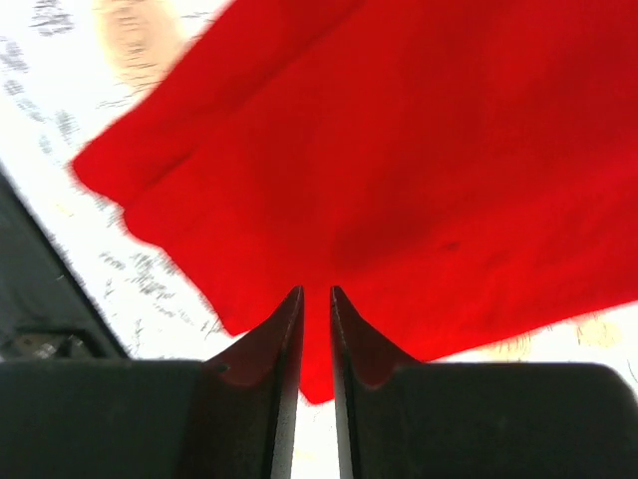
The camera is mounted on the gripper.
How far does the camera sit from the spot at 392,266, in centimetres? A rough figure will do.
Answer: Approximately 17 cm.
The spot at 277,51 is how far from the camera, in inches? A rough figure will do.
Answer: Somewhere near 5 in.
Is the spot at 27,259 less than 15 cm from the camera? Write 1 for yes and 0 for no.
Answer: 0
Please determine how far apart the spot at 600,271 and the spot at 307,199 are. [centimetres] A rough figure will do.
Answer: Roughly 12 cm in a straight line.
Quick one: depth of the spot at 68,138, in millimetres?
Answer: Close to 182 mm.
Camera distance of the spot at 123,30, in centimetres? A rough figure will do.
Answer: Approximately 15 cm.
